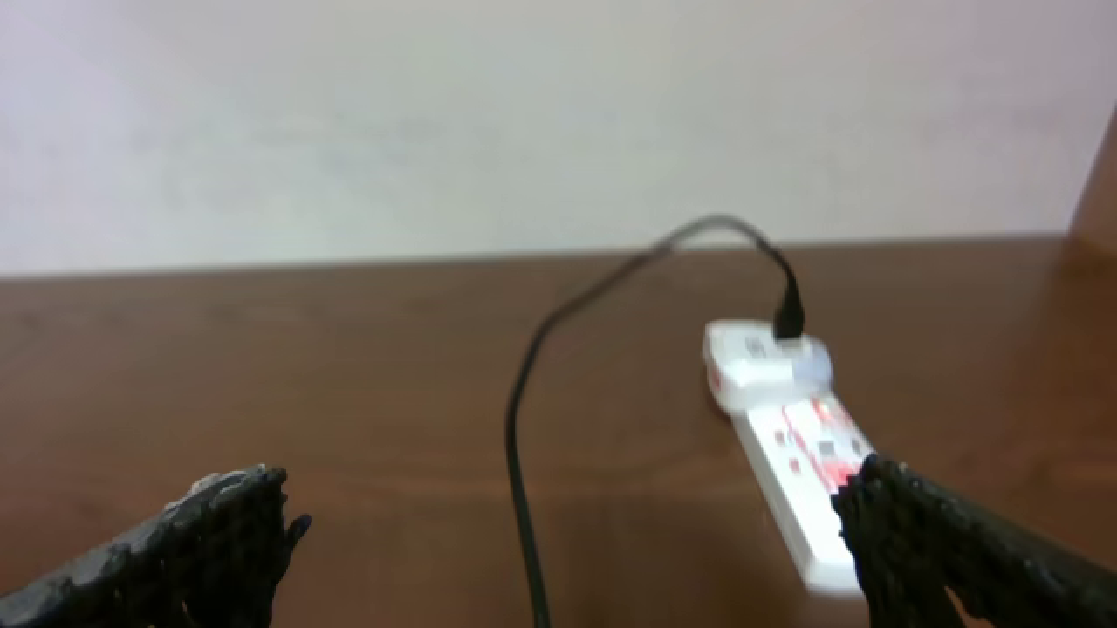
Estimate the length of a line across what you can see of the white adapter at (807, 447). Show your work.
True size ≈ 6.3 cm
Endpoints: (756, 472), (854, 425)
Apparent size = sqrt((854 - 756)^2 + (472 - 425)^2) = 109 px
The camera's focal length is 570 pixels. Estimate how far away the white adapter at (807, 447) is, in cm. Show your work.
Distance from the camera = focal length * true size / apparent size = 570 * 6.3 / 109 = 32.9 cm
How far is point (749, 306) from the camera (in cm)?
49.6
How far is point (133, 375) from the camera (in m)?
0.47
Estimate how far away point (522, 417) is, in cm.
38.5
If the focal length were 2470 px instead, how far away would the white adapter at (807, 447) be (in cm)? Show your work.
Distance from the camera = focal length * true size / apparent size = 2470 * 6.3 / 109 = 142.8 cm
